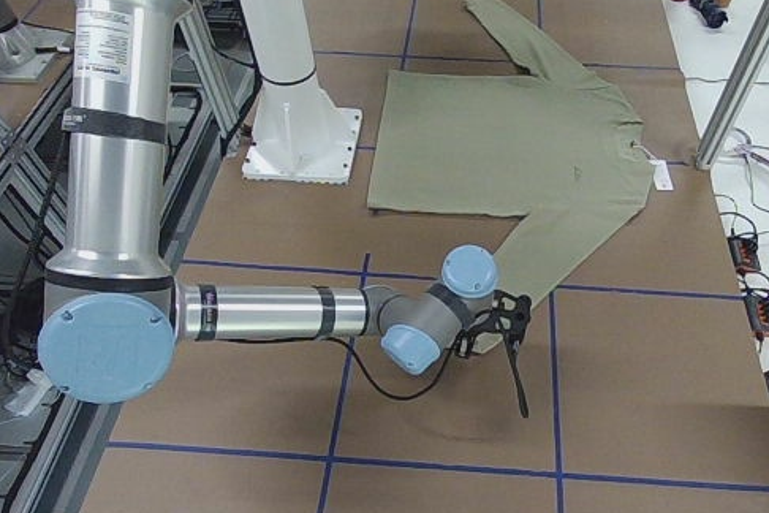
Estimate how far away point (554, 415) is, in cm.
106.7
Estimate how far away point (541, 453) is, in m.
1.030
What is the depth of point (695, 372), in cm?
112.0
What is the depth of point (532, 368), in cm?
112.6
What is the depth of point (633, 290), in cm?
123.2
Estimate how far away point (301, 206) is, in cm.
136.2
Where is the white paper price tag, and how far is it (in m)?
(662, 178), 1.419 m
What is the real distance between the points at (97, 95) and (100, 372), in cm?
26.3
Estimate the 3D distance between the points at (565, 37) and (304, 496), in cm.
150.6
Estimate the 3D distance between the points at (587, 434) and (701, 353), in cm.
29.8
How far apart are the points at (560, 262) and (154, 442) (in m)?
0.871
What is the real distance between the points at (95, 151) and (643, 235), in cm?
109.4
